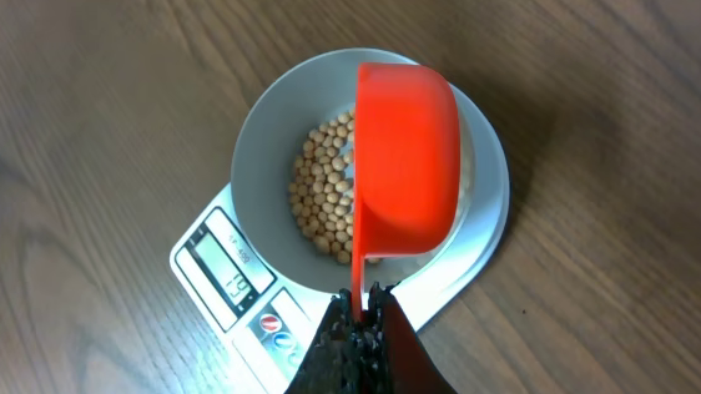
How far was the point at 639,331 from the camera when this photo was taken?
221 millimetres

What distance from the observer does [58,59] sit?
0.369 metres

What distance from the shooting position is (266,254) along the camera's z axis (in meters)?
0.198

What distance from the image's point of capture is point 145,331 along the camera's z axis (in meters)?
0.304

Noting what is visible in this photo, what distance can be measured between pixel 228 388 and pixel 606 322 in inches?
9.49

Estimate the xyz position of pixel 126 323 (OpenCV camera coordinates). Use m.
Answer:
(-0.170, 0.096, 0.310)

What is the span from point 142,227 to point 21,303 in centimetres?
13.3

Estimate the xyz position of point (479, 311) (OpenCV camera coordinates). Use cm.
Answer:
(7.8, 6.8, 24.4)

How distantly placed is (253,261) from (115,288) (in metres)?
0.134

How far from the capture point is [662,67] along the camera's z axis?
23.4 centimetres

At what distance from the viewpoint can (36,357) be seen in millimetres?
328

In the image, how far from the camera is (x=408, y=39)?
0.916 ft

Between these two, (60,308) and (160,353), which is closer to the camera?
(160,353)

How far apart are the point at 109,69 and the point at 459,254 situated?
333 millimetres

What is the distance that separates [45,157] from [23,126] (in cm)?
4.5

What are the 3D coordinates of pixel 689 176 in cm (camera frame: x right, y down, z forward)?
(19.0, -1.2, 22.4)

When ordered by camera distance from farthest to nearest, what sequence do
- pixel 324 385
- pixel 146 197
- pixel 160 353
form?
pixel 146 197
pixel 160 353
pixel 324 385

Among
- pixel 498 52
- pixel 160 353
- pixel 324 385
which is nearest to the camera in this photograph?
pixel 324 385

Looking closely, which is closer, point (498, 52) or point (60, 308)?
point (498, 52)

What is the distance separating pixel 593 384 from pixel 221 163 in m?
0.277

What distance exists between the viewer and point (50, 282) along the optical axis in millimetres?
335

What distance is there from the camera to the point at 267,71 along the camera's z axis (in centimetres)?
30.7
